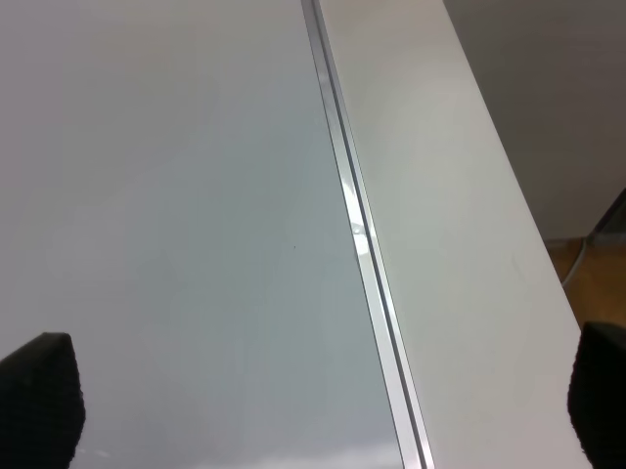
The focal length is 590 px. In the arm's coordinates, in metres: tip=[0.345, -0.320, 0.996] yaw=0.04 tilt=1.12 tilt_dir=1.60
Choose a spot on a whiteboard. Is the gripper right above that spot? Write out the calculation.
Whiteboard: at (174, 227)
Going straight down, the gripper lands: below the picture
Offset right in the picture ≈ -0.088 m
Offset up in the picture ≈ 0.241 m
Picture right, in the arm's axes = (cos(yaw), sin(yaw)) = (cos(0.04), sin(0.04)) = (0.999, 0.040)
Picture up, in the arm's axes = (-sin(yaw), cos(yaw)) = (-0.040, 0.999)
Move = offset right · picture right + offset up · picture up = -0.088 · (0.999, 0.040) + 0.241 · (-0.040, 0.999) = (-0.098, 0.237) m
New position = tip + move = (0.345, -0.320) + (-0.098, 0.237) = (0.247, -0.083) m
Distance to move = √((-0.098)² + 0.237²) = 0.256 m
Lined up (within 0.02 m)? 0.256 ≥ 0.02, so no
